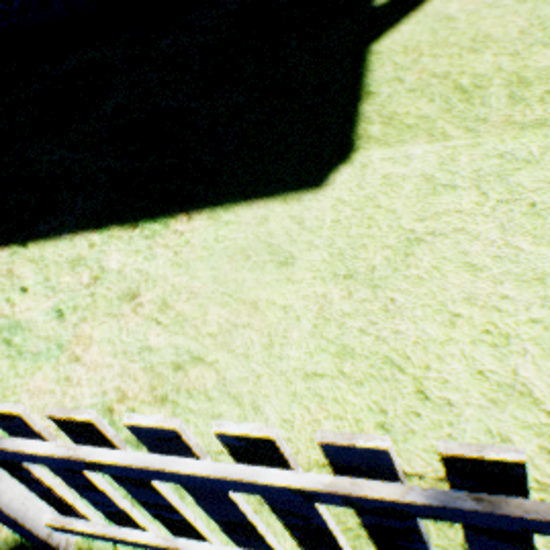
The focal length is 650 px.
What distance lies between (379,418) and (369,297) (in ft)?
2.17

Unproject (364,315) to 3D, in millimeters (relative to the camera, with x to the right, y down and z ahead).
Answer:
(417, 186, 3447)

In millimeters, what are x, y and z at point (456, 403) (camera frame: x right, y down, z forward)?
(741, 530, 3051)

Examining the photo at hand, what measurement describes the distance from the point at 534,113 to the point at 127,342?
2679 mm

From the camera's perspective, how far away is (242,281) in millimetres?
3811

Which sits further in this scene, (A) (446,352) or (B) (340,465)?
(A) (446,352)

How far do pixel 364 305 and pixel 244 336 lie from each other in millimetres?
644

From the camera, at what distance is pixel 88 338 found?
3864 millimetres

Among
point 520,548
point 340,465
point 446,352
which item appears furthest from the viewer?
point 446,352

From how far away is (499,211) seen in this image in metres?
3.62

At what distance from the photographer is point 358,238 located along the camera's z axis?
12.4 feet

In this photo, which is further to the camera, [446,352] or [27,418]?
[446,352]

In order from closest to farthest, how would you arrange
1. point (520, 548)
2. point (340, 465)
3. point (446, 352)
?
1. point (340, 465)
2. point (520, 548)
3. point (446, 352)

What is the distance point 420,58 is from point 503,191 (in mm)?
1405

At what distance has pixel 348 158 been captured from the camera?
4.20 metres

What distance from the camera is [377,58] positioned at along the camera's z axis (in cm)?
476

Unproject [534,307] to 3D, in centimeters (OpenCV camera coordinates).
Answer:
(113, 12, 324)

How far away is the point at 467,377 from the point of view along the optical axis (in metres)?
3.11

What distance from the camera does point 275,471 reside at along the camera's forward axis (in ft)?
6.11

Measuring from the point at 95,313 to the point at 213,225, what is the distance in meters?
0.93

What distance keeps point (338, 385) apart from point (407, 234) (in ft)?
3.15

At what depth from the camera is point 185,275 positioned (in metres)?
3.97
